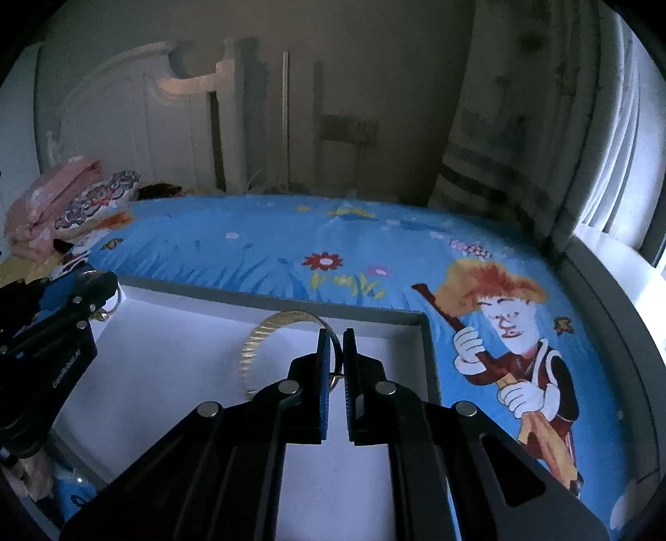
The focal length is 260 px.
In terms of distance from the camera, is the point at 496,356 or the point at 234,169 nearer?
the point at 496,356

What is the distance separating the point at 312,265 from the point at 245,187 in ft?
2.379

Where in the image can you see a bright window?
(632, 166)

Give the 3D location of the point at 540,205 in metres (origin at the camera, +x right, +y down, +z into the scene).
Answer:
(0.360, -0.122, 0.331)

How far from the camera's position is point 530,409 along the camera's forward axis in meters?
0.139

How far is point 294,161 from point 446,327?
0.766 metres

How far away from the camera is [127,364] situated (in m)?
0.152

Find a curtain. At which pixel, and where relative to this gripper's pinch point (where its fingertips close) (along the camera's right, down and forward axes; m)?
(520, 146), offset (0.398, -0.314, 0.263)

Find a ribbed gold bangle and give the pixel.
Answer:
[253, 345]

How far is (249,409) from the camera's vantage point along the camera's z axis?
6.6 cm

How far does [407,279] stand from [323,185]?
0.677m

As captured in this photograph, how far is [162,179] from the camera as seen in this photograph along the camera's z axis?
83.0cm

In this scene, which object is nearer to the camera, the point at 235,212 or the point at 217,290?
the point at 217,290

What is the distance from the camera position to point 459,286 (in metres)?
0.251

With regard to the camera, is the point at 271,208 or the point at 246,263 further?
the point at 271,208

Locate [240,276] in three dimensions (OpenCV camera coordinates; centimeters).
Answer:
(-9.6, 0.1, 25.1)

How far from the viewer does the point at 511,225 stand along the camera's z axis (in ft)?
1.304

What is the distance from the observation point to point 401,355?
176 millimetres

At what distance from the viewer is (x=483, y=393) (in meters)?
0.157
